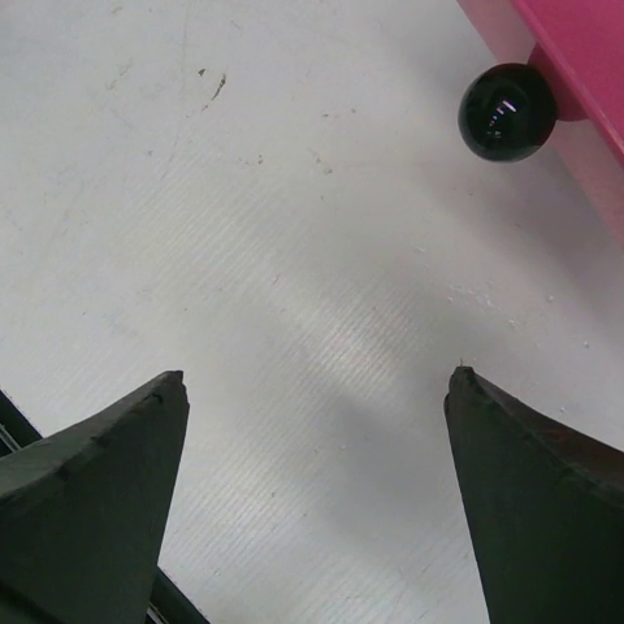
Query: Does moving the black knob to the image centre require increasing its x-coordinate?
Result: no
Query: Sliding the black knob straight sideways out of the frame, which way is the shorter trip, left or right?
Result: right
